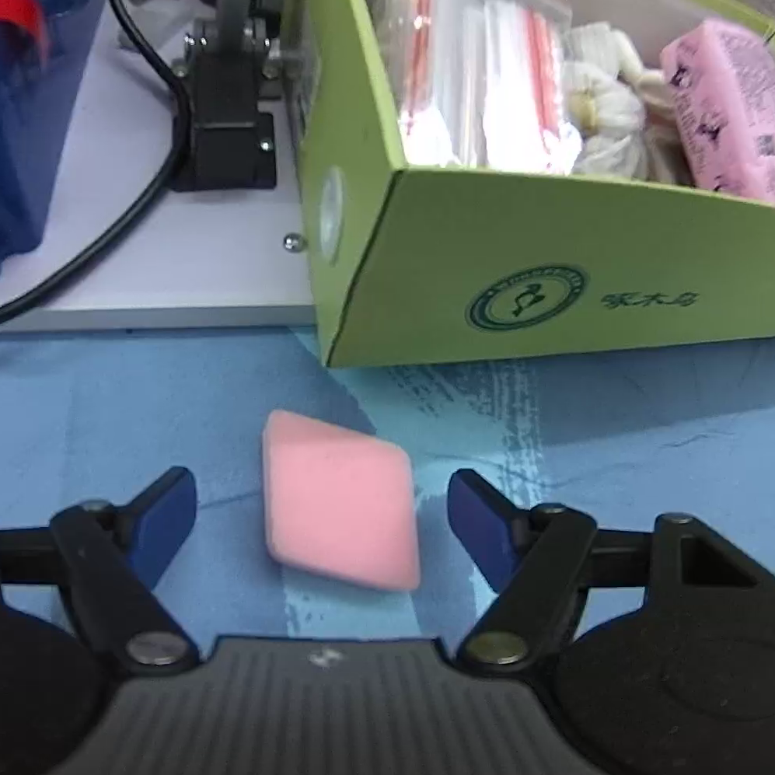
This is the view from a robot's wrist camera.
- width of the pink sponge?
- 4.3 cm
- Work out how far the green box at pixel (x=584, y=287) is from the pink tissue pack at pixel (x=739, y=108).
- 11.7 cm
